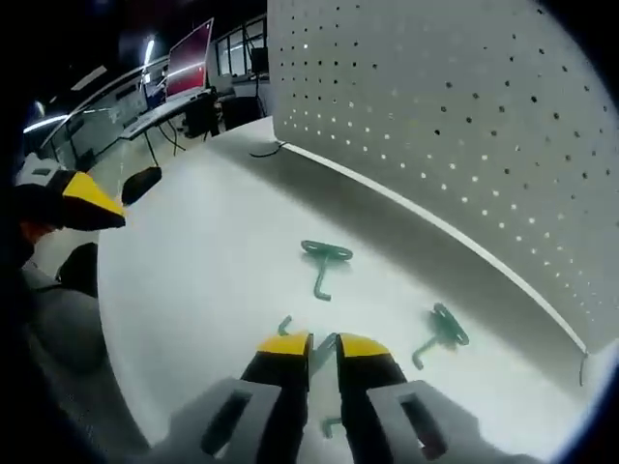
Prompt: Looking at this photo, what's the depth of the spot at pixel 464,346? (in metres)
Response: 0.121

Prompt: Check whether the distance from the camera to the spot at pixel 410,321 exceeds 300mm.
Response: No.

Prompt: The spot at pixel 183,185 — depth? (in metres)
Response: 0.270

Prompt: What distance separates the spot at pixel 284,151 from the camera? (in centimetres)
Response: 32.7

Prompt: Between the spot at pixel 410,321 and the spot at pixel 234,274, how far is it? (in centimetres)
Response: 15.5

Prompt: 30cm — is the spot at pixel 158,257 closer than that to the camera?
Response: Yes.

